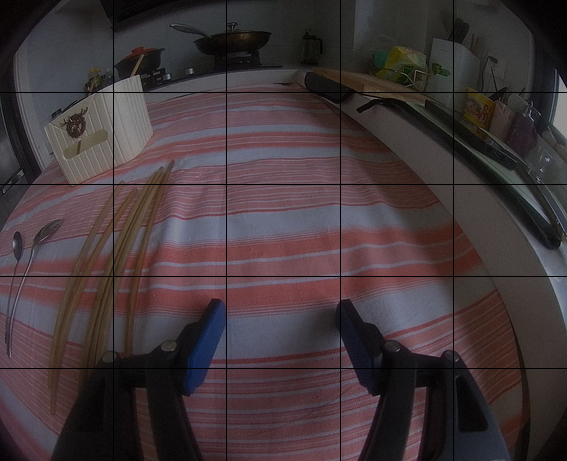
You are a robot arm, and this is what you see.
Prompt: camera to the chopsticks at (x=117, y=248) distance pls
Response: 14.6 cm.

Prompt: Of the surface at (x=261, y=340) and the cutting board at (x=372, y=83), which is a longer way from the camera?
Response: The cutting board at (x=372, y=83).

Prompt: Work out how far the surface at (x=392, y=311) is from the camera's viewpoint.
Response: 11.4 cm.

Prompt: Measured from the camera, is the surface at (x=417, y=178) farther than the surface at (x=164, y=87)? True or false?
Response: False.

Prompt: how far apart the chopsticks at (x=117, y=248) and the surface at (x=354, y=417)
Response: 20.5 cm.

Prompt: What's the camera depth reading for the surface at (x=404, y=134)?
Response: 19.6 cm.

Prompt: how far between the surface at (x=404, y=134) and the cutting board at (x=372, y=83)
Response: 16.9 cm.

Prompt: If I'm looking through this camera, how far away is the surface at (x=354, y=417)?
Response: 7.9 cm.

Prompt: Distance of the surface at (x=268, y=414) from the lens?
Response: 8.3 cm.

